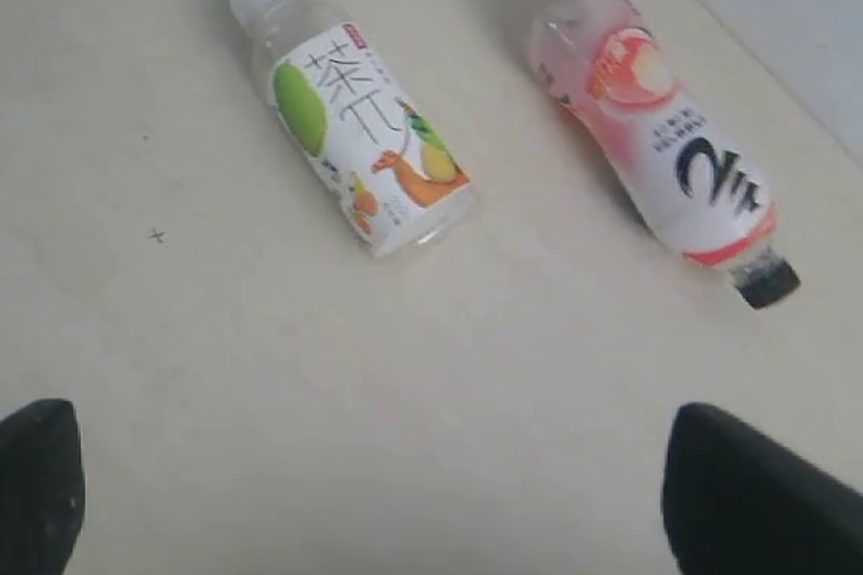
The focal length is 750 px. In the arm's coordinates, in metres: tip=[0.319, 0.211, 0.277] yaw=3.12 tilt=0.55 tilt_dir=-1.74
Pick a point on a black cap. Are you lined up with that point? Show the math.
Black cap: pixel (766, 281)
Where the gripper would land: (313, 408)
Gap right in the picture ~ 0.252 m
Gap up in the picture ~ 0.075 m
Picture right, in the arm's axes = (cos(yaw), sin(yaw)) = (cos(3.12), sin(3.12)) = (-1.000, 0.022)
Picture up, in the arm's axes = (-sin(yaw), cos(yaw)) = (-0.022, -1.000)
Move = gap right * picture right + gap up * picture up = 0.252 * (-1.000, 0.022) + 0.075 * (-0.022, -1.000) = (-0.254, -0.069) m
New position = tip + move = (0.319, 0.211) + (-0.254, -0.069) = (0.065, 0.142) m
Length of the move = sqrt((-0.254)**2 + (-0.069)**2) = 0.263 m
Lined up (within 0.02 m)? 0.263 >= 0.02, so no
